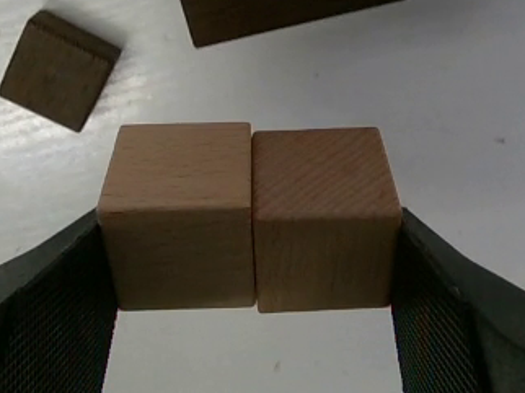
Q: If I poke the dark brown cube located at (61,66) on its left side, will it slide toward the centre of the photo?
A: yes
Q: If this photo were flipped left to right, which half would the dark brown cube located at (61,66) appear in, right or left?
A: right
